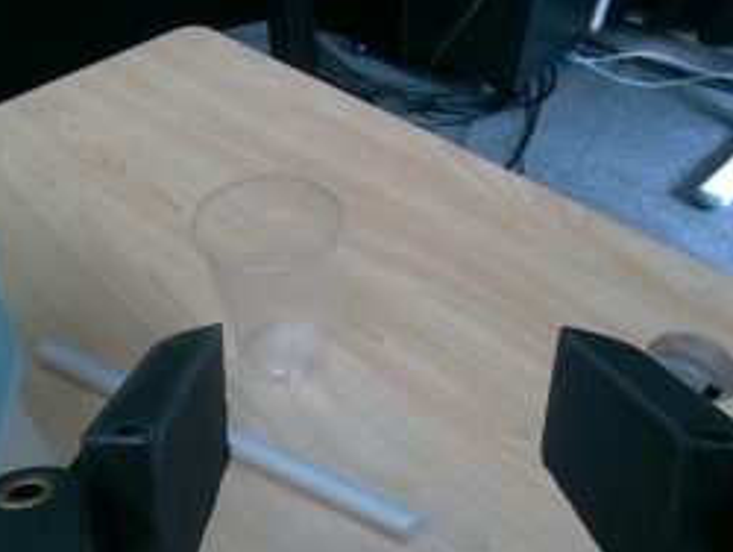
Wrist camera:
Reading the image from left to right, which do you come to first, the cup at (268, 221) or the white straw at (95, 374)?
The white straw.
After rotating this photo by 360 degrees, is the white straw at (95, 374) to the right or left of the cup at (268, 221)?
Left.
